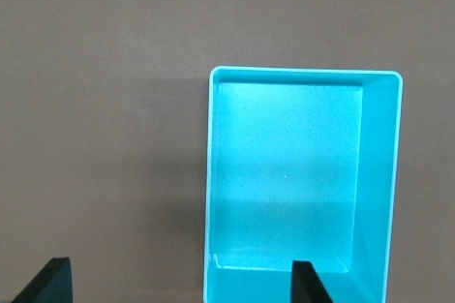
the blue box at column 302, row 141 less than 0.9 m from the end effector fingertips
yes
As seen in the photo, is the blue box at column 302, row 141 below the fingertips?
no
